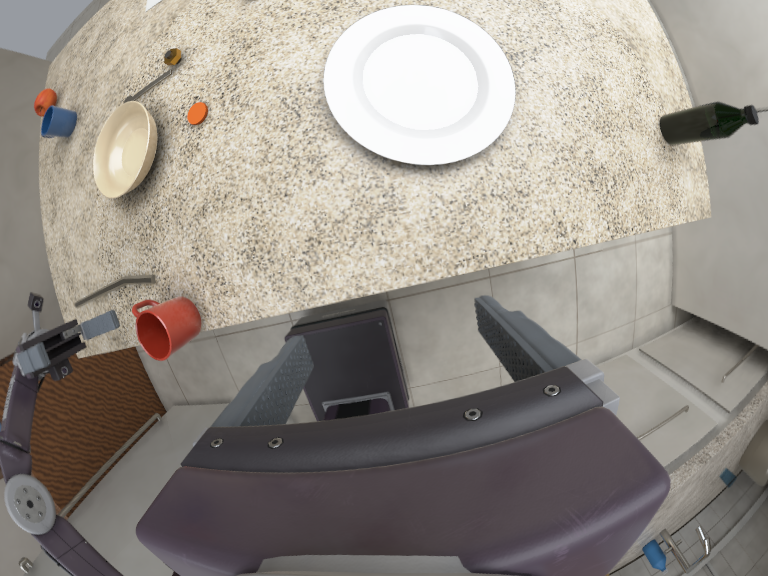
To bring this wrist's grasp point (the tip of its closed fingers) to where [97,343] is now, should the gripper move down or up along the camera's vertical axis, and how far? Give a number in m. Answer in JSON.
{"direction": "down", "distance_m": 0.111}

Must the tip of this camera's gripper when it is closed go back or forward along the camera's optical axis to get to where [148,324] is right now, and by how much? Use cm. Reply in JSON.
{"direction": "forward", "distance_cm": 20.3}

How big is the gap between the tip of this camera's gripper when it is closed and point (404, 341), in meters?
1.126

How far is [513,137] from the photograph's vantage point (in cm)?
37.0

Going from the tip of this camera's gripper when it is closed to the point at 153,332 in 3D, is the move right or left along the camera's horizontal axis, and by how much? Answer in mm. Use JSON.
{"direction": "left", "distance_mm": 405}

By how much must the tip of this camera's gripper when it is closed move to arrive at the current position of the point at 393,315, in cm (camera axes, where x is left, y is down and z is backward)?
(-3.7, 8.9, -107.6)

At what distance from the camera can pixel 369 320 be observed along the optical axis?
1.012 metres

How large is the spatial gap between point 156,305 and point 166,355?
8.3 cm

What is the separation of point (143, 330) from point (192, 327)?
0.305 feet

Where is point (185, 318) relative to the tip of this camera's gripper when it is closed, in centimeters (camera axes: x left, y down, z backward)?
(32.9, 2.0, -22.0)

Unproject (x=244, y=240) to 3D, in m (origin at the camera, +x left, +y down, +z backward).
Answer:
(0.216, -0.074, -0.416)

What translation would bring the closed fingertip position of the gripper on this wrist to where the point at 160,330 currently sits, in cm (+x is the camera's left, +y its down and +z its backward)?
(40.3, 4.6, -23.2)

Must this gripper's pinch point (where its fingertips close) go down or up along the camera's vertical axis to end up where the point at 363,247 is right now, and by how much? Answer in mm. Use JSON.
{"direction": "up", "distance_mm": 87}

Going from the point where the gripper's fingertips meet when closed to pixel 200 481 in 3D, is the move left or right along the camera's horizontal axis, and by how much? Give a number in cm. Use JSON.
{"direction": "left", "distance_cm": 4.9}

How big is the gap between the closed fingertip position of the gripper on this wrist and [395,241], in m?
0.248

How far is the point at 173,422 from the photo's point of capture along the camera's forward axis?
48.00 inches

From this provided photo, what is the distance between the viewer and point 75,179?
0.384 metres

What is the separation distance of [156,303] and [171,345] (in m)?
0.119

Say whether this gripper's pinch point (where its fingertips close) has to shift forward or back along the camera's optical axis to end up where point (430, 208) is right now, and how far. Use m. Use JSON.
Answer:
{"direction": "forward", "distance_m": 0.217}

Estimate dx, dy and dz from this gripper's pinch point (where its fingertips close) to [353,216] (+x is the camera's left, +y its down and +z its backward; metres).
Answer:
(0.047, -0.131, -0.222)
